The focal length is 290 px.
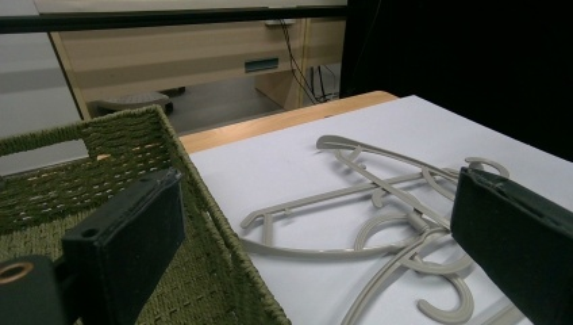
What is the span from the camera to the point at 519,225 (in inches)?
2.65

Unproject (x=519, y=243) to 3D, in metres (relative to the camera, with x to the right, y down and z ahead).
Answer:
(0.054, 0.019, 0.068)

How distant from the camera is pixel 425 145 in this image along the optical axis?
0.543m

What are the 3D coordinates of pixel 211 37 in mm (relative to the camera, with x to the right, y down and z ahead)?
(-364, -602, 1408)

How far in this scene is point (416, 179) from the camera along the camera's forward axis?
440mm

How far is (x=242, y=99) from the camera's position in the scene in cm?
208.6

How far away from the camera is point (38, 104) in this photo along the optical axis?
1133 mm

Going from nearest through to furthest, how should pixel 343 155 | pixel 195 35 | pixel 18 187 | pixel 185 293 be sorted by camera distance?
pixel 185 293 → pixel 18 187 → pixel 343 155 → pixel 195 35

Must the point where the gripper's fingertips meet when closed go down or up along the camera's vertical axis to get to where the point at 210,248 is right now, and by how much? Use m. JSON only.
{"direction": "down", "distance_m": 0.077}

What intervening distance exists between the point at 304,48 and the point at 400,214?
1559 millimetres

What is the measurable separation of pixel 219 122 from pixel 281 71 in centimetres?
48.8

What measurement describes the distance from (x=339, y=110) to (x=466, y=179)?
1.985ft

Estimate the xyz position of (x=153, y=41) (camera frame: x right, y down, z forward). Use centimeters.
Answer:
(-58.5, -52.9, 127.6)

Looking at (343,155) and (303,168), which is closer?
(303,168)

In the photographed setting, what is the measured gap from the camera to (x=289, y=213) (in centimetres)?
37.3

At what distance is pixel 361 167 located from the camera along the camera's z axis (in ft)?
1.533

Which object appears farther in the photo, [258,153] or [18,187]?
[258,153]

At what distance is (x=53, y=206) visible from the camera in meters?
0.334

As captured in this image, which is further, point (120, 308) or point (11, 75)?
point (11, 75)

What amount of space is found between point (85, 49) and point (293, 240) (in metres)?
1.270

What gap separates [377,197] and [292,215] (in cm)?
11.5

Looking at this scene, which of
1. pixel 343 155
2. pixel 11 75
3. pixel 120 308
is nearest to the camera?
pixel 120 308

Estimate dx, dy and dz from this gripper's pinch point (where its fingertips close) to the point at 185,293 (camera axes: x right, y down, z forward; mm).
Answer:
(-106, 117, 164)

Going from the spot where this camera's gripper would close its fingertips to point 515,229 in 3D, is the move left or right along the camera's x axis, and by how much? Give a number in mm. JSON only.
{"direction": "right", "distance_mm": 44}

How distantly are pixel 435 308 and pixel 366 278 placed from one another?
0.223 feet

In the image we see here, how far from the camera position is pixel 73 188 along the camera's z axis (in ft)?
1.111

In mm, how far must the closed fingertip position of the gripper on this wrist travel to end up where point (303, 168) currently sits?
347
